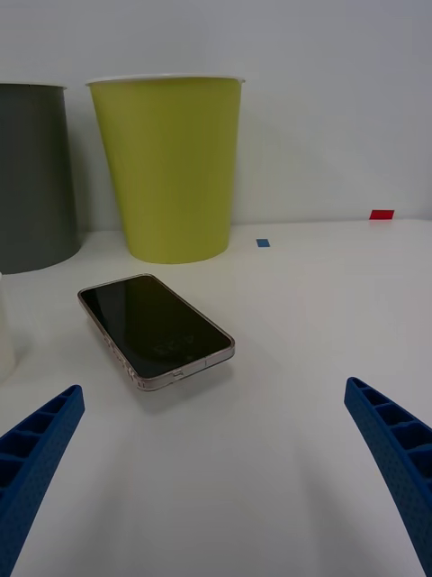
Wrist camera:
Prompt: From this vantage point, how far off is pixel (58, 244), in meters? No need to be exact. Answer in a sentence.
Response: Seen from the camera, pixel (58, 244) lies at a depth of 0.51 m.

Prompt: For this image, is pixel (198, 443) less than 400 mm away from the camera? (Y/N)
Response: Y

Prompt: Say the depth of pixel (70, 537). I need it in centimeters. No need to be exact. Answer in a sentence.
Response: Pixel (70, 537) has a depth from the camera of 18 cm.

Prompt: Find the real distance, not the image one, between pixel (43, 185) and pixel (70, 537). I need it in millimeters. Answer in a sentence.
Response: The vector from pixel (43, 185) to pixel (70, 537) has a length of 413 mm.

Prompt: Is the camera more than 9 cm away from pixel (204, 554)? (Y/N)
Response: Y

